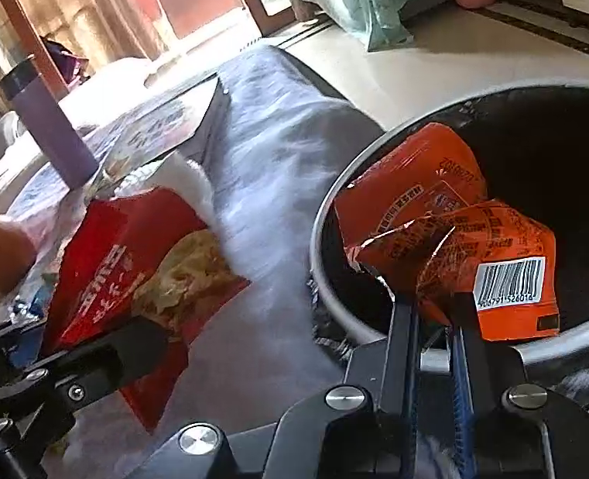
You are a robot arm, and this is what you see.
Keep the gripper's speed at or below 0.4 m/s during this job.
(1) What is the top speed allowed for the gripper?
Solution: 0.4 m/s
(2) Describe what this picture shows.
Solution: Black robot grippers are working over a cloth-covered table, with a crumpled red wrapper on the left and a round dark container holding orange wrappers on the right.
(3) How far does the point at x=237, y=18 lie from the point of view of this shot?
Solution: about 3370 millimetres
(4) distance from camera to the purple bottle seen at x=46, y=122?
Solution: about 620 millimetres
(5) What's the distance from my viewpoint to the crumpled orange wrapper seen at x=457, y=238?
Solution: about 127 millimetres
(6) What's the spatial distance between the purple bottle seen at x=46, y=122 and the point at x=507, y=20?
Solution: about 1518 millimetres
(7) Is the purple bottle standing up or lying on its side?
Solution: standing up
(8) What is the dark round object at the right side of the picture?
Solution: It is an open container, like a bin, with a pale rim.
